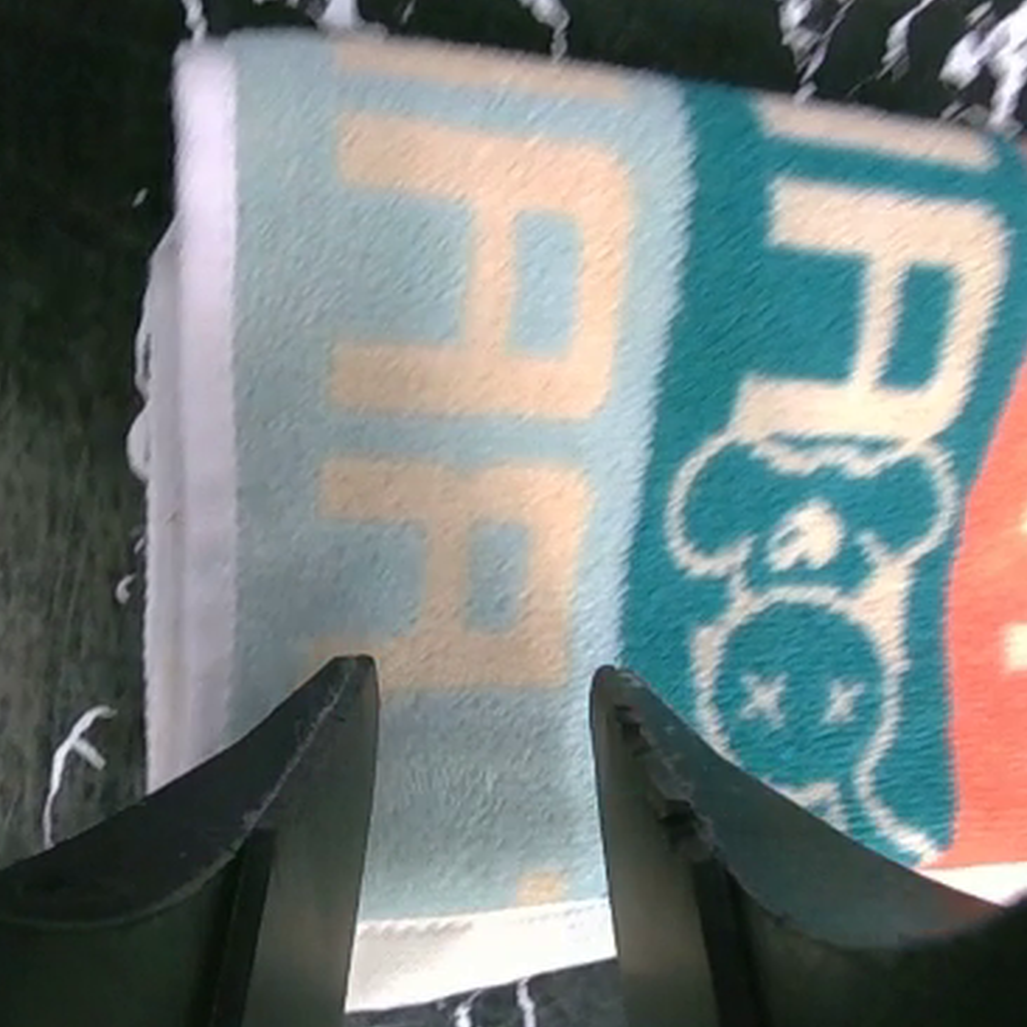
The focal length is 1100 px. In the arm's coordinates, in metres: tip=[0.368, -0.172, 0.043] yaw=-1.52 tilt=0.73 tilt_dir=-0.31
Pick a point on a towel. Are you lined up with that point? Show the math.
Towel: pixel (952, 450)
Spot straight below the gripper: (467, 681)
Error right in the image ≈ 0.080 m
Error up in the image ≈ 0.032 m
Image right, in the arm's axes = (cos(yaw), sin(yaw)) = (cos(-1.52), sin(-1.52)) = (0.051, -0.999)
Image up, in the arm's axes = (-sin(yaw), cos(yaw)) = (0.999, 0.051)
Move = error right × image right + error up × image up = 0.080 × (0.051, -0.999) + 0.032 × (0.999, 0.051) = (0.036, -0.078) m
New position = tip + move = (0.368, -0.172) + (0.036, -0.078) = (0.404, -0.250) m
Distance to move = √(0.036² + (-0.078)²) = 0.086 m
Lined up (within 0.02 m)? 0.086 ≥ 0.02, so no
